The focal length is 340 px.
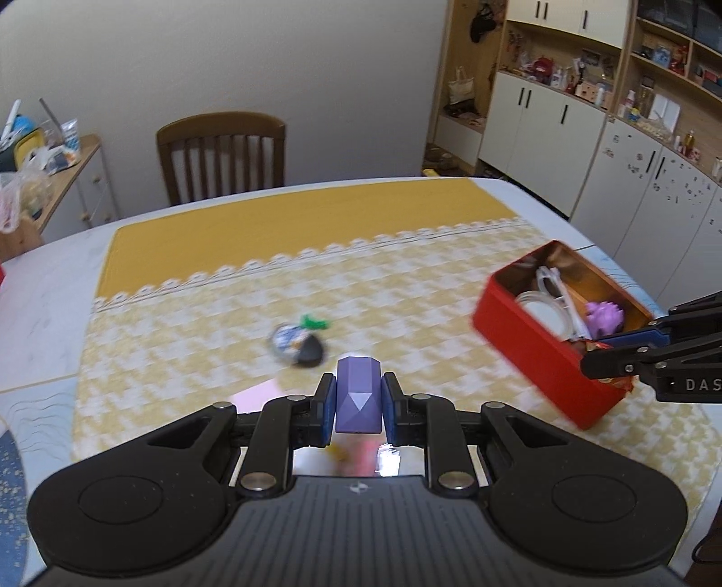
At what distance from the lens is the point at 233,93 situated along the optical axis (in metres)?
0.901

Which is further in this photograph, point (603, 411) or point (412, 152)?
point (412, 152)

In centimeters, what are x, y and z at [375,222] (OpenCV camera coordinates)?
(2.6, -11.4, 48.6)

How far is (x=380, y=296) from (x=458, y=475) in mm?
317

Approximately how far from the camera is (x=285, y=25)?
0.797m

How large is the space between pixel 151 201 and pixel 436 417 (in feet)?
4.132

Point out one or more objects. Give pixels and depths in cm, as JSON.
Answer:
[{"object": "tin", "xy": [519, 339], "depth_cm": 29.8}, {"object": "purple faceted block", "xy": [357, 398], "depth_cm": 14.3}]

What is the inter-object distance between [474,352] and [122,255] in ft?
1.541

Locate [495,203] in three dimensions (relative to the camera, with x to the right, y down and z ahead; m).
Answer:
(0.261, -0.184, 0.586)

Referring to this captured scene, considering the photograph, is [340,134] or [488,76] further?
[488,76]

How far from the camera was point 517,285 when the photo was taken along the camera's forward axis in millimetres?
397

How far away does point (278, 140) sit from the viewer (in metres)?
0.894

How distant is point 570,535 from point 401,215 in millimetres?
502

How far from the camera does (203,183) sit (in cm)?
103.1

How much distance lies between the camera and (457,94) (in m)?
2.614

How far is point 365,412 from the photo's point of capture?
0.449 feet

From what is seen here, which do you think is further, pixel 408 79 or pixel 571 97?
pixel 571 97

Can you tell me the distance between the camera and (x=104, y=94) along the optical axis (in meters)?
0.672
